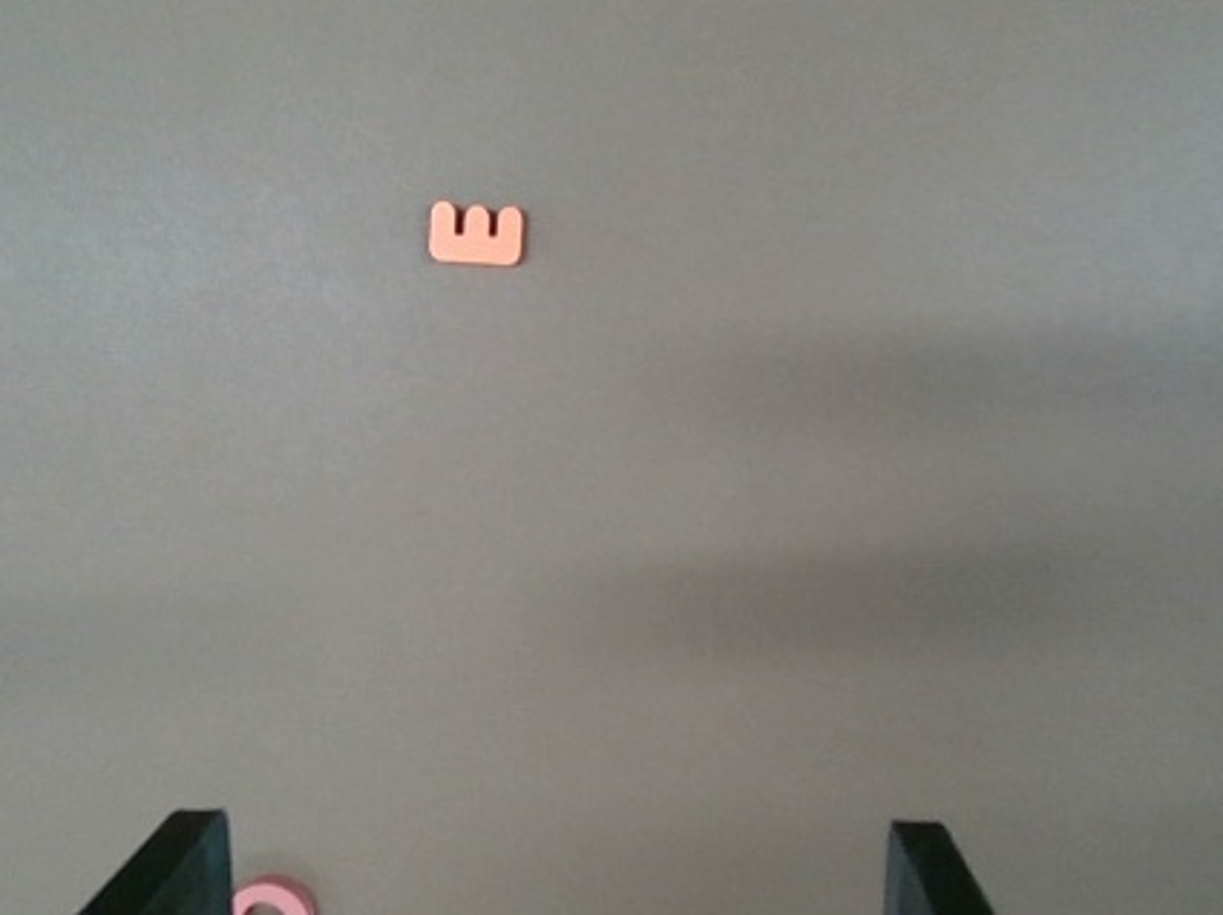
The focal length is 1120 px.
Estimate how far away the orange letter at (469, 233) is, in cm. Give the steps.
Real span ≈ 3.3 cm
Endpoints: (431, 231), (525, 238)
Span in the image = sqrt((525 - 431)^2 + (238 - 231)^2) = 94 px
Depth = focal length * real span / span in the image = 1120 * 3.3 / 94 = 39.3 cm
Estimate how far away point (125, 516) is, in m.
0.404
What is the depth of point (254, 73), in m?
0.386
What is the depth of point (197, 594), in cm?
40.8
